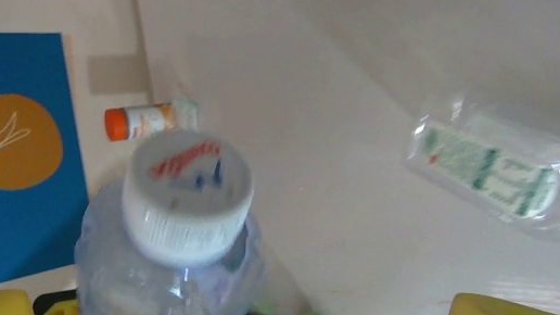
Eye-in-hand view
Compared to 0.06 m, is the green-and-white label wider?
Nope
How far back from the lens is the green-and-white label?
About 0.230 m
